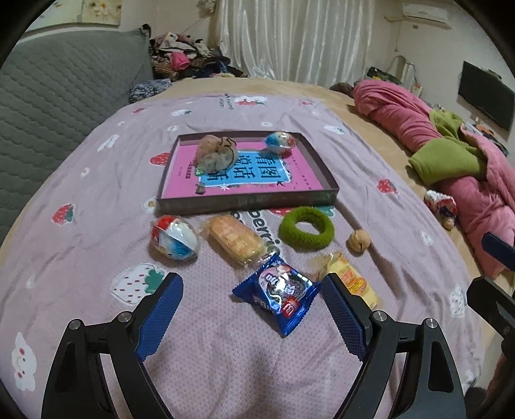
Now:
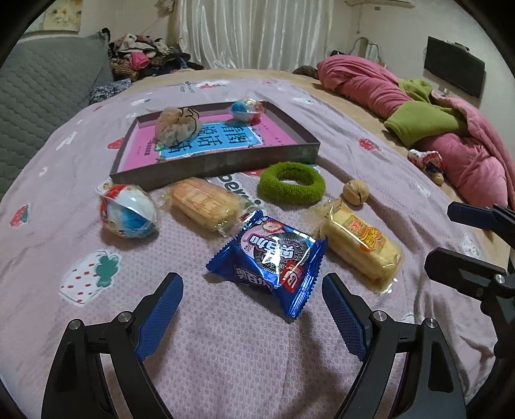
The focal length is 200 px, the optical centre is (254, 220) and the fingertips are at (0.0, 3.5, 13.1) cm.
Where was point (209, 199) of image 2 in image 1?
[240, 239]
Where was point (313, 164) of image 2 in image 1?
[331, 205]
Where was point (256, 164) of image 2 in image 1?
[281, 203]
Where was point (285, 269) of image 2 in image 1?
[286, 302]
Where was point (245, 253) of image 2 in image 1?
[261, 286]
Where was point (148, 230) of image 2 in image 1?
[191, 256]
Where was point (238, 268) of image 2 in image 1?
[254, 295]
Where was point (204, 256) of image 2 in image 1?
[231, 281]
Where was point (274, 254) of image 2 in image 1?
[280, 290]
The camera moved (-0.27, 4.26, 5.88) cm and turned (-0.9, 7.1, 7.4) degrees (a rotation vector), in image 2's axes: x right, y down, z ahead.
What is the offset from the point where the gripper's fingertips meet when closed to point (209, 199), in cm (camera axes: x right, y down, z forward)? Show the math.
In image 1: (240, 239)
Lens distortion: small
Without the rotation = (240, 239) rotated by (0.9, -7.1, -7.4) degrees = (217, 239)
Shift in y = 239 - 199 = 40 px
Pixels from centre = 239 - 220 = 19 px
Depth = (focal length * move down - pixels from centre * move ahead) / shift = (200 * 4.26 - 19 * 5.88) / 40 = (852 - 111.72) / 40 = 740.28 / 40 = 18.5 cm
Right of the camera = (x - centre x) * depth / focal length = (209 - 254) * 18.5 / 200 = -4.2 cm
Down from the camera = (y - centre y) * depth / focal length = (199 - 220) * 18.5 / 200 = -1.9 cm
Offset = (right, down, depth) - fingertips = (-4.2, -1.9, 18.5) - (0.0, 3.5, 13.1) = (-4.2, -5.4, 5.4) cm
Between the fingers? no
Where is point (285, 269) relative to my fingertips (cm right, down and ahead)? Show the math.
In image 1: (286, 302)
Lens distortion: too large to triangulate
Estimated depth ~ 13.2 cm
Right of the camera = (x - centre x) * depth / focal length = (285 - 254) * 13.2 / 200 = 2.0 cm
Down from the camera = (y - centre y) * depth / focal length = (269 - 220) * 13.2 / 200 = 3.2 cm
Offset = (right, down, depth) - fingertips = (2.0, 3.2, 13.2) - (0.0, 3.5, 13.1) = (2.0, -0.3, 0.1) cm
Between the fingers? maybe
